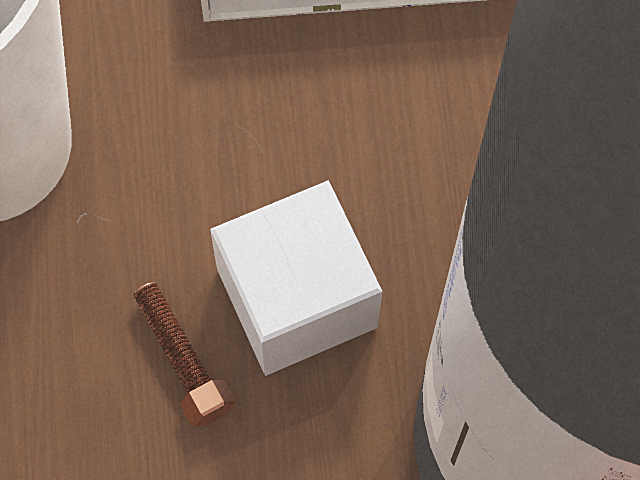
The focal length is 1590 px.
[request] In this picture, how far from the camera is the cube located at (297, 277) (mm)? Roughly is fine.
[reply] The camera is 433 mm from the cube located at (297, 277).
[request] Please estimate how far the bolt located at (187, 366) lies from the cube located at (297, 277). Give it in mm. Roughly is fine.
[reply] 45 mm or so.
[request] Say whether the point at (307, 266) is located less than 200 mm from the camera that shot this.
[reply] no
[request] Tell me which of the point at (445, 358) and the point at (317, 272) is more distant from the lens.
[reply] Looks like the point at (317, 272).
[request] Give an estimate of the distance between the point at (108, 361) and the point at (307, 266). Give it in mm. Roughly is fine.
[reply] Around 70 mm, point to point.
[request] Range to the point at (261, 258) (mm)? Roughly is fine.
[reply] That's 434 mm.
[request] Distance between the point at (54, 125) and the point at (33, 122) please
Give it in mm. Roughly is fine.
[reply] About 20 mm.
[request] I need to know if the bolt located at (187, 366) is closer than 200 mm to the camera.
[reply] no
